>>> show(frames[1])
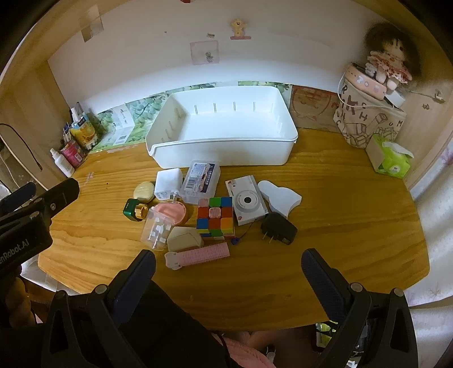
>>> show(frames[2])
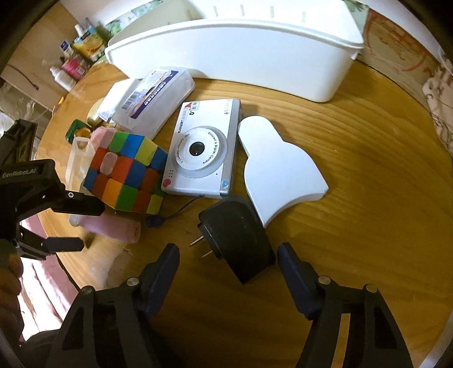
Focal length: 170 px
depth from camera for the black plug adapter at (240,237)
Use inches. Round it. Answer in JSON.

{"answer_in": 4}

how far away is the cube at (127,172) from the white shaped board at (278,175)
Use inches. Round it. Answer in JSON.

{"answer_in": 4}

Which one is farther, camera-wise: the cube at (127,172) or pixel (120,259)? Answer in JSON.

{"answer": "pixel (120,259)"}

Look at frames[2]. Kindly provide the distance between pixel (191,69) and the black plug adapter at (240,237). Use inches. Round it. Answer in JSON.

{"answer_in": 7}

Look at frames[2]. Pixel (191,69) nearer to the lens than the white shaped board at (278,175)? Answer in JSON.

{"answer": false}

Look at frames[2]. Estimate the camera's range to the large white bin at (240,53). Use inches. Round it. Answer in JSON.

{"answer_in": 4}

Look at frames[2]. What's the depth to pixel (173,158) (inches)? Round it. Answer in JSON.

{"answer_in": 5}

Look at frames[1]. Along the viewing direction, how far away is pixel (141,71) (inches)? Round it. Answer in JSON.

{"answer_in": 14}

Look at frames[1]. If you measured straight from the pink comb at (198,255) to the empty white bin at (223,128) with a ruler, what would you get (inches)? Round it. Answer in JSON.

{"answer_in": 13}

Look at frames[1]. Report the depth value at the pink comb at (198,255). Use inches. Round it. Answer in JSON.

{"answer_in": 10}

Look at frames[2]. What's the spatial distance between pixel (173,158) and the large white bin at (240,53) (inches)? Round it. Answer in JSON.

{"answer_in": 4}

